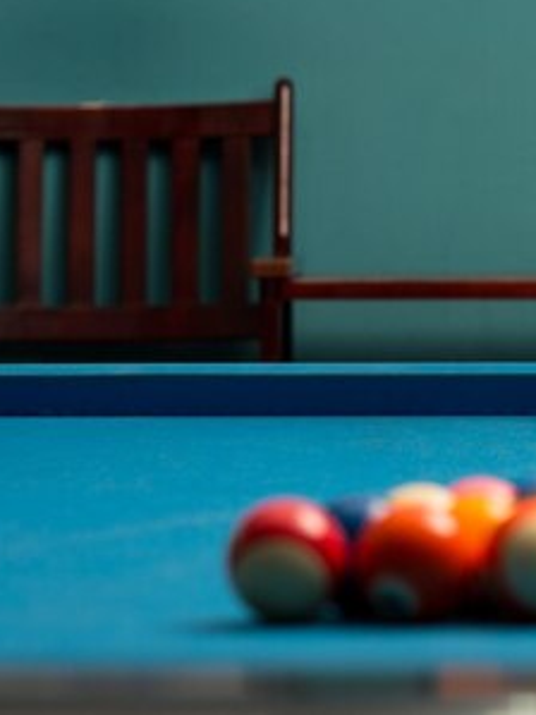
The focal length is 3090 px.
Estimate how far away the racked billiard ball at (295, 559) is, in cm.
186.6
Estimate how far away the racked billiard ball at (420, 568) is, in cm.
186.6
